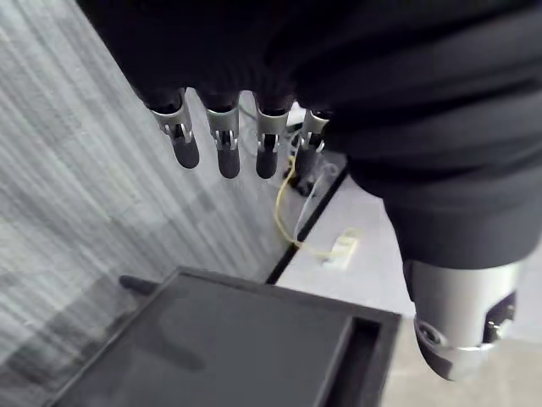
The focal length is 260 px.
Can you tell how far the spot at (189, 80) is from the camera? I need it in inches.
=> Approx. 3.1 inches.
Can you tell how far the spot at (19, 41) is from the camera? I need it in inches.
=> Approx. 18.5 inches.
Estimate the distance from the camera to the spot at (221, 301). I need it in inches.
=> Approx. 14.7 inches.
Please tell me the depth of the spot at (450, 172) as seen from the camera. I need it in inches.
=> Approx. 2.4 inches.
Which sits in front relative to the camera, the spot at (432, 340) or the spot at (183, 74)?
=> The spot at (183, 74).
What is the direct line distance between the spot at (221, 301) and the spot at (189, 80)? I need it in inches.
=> Approx. 13.6 inches.
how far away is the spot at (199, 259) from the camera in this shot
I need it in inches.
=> Approx. 31.6 inches.
